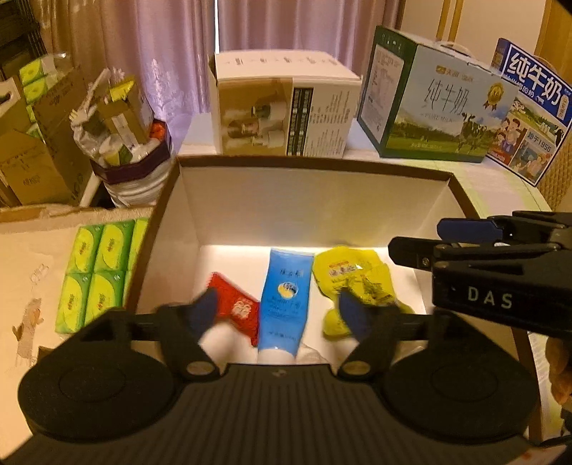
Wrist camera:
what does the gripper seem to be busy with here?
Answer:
packing or unpacking a box
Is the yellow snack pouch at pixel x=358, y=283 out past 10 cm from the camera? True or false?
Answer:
true
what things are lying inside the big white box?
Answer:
a blue tube, a red packet and yellow packets
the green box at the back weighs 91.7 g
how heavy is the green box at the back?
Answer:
91.7 g
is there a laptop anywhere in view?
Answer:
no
